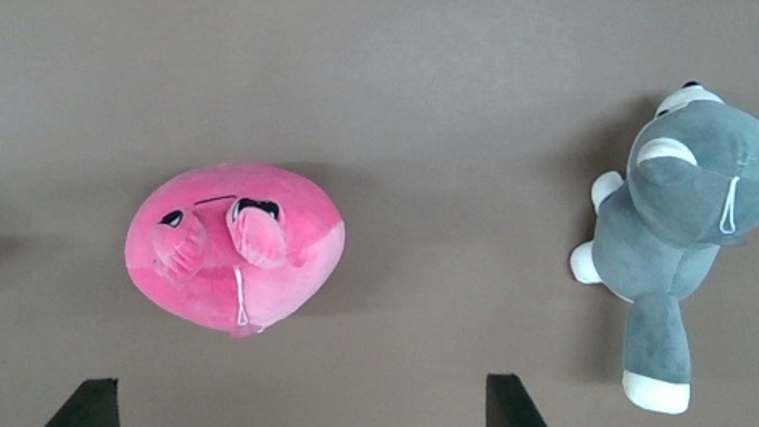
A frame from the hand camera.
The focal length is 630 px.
how much left or right till im lined up with the pink toy @ <234, 242>
Report lengths in metres. Return JSON. Positive means left.
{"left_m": 0.06}

how far away is the pink toy @ <234, 242> from the camera in this shot
Report lengths in metres. Return JSON.
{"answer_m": 0.44}

